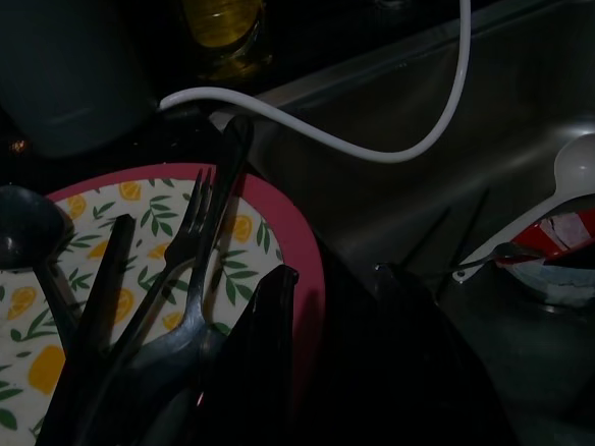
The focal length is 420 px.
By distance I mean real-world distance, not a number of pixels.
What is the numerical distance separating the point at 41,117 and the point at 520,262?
41.9cm

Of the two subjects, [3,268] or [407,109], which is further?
[407,109]

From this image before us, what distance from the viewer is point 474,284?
16.90 inches

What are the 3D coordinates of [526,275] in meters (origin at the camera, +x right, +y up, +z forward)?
(0.209, -0.048, 0.374)

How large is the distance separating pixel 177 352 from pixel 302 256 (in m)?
0.05

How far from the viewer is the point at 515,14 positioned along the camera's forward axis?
1.490 feet

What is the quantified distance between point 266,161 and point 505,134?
353mm

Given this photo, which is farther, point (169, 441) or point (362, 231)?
point (362, 231)

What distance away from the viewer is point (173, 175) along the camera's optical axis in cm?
22.4

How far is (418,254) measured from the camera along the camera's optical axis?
0.47m

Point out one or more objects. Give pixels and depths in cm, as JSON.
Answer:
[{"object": "fork", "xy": [175, 254], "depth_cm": 18.1}, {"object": "dark spoon", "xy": [13, 232], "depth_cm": 19.5}, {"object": "small red-and-white bowl", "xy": [569, 258], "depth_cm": 35.1}, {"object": "black stick-like utensil", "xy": [101, 294], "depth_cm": 16.6}]

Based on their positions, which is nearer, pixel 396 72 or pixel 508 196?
pixel 396 72

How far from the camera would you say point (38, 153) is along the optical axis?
0.32 metres

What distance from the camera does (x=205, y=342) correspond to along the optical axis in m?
0.14

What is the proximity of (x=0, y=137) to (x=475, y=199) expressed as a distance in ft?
1.72

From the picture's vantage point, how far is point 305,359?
11.0cm

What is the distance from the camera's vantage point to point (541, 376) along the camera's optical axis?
348mm

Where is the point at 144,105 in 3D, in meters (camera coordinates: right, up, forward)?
(-0.123, 0.094, 0.326)
